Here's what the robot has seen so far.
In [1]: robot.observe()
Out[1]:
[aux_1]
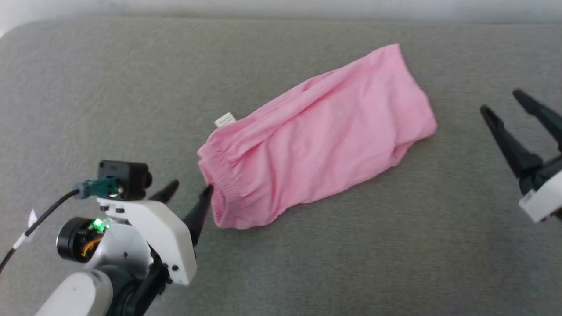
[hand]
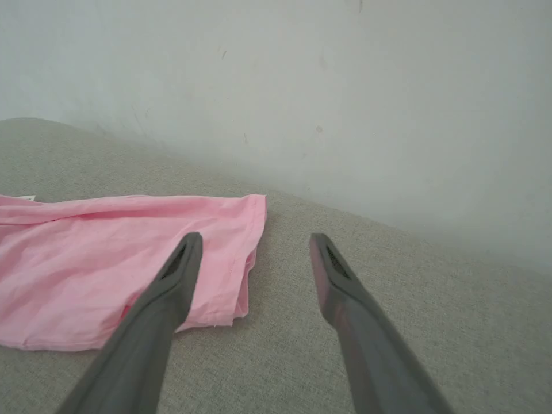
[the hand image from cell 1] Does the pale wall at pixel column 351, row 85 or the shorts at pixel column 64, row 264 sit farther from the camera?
The pale wall is deeper.
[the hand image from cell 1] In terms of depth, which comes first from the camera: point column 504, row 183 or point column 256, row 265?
Point column 256, row 265, it seems.
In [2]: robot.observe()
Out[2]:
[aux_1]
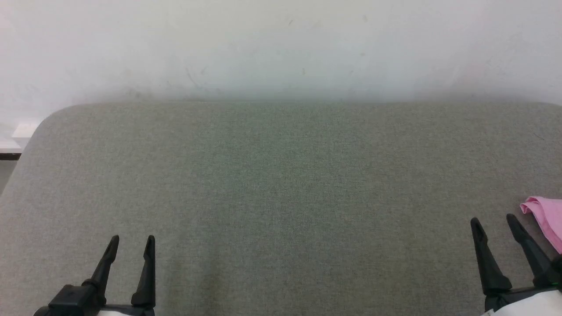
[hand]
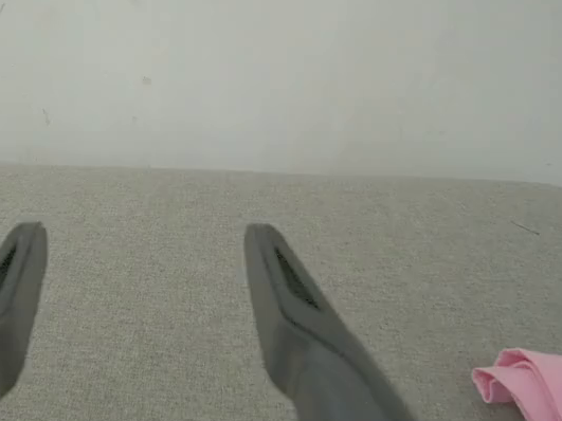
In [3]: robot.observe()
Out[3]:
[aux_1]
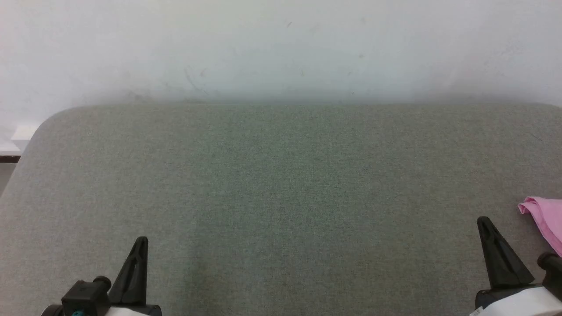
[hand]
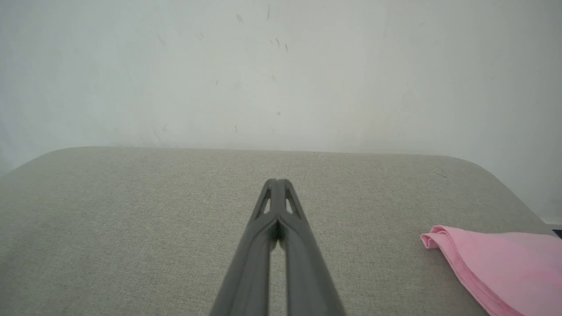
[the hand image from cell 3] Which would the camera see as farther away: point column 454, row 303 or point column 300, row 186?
Point column 300, row 186, I'd say.
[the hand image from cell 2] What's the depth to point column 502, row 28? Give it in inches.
Close to 21.3 inches.
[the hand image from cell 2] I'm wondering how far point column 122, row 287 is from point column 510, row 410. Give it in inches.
Around 8.6 inches, point to point.
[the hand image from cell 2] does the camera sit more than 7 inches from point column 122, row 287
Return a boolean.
True
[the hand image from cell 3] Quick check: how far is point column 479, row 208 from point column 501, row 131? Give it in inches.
I'd say 12.7 inches.
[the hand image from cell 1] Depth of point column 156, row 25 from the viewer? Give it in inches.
Its depth is about 16.3 inches.
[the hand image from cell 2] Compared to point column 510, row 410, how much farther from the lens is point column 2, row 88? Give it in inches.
Estimated 9.6 inches.
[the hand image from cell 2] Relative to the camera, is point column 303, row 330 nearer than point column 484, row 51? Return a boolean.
True
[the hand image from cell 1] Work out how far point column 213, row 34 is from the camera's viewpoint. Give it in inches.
I'd say 15.2 inches.
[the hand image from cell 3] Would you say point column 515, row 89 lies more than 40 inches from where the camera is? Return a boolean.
False
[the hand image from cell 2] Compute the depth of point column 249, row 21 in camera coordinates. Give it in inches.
20.5 inches.
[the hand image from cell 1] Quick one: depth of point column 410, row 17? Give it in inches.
Roughly 11.4 inches.
